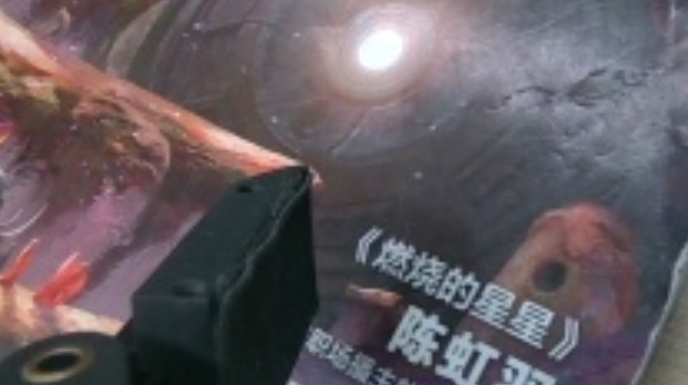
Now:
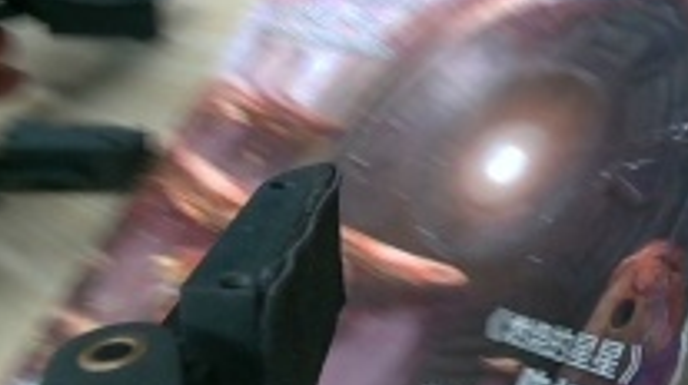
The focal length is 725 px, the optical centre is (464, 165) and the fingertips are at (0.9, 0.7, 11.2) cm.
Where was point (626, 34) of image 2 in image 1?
out of view
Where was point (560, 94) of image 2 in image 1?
out of view
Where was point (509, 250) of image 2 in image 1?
[380, 155]
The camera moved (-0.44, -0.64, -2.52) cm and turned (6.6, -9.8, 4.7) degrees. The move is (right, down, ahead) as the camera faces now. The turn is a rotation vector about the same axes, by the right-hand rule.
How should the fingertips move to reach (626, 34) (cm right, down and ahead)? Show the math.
Same point in image 1: out of view, so can't triangulate
Depth by eye ≈ 16.9 cm
Right of the camera = (x − centre x) × depth ÷ focal length = (626 − 464) × 16.9 ÷ 725 = 3.8 cm
Down from the camera = (y − centre y) × depth ÷ focal length = (34 − 165) × 16.9 ÷ 725 = -3.1 cm
Offset = (right, down, depth) − fingertips = (3.8, -3.1, 16.9) − (0.9, 0.7, 11.2) = (2.9, -3.8, 5.7) cm
Would closing now pinch that exact spot? no
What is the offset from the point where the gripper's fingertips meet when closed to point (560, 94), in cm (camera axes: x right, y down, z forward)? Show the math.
Same point in image 1: out of view, so can't triangulate
Depth by eye ≈ 16.8 cm
Right of the camera = (x − centre x) × depth ÷ focal length = (560 − 464) × 16.8 ÷ 725 = 2.2 cm
Down from the camera = (y − centre y) × depth ÷ focal length = (94 − 165) × 16.8 ÷ 725 = -1.6 cm
Offset = (right, down, depth) − fingertips = (2.2, -1.6, 16.8) − (0.9, 0.7, 11.2) = (1.3, -2.3, 5.6) cm
Would closing now pinch that exact spot? no
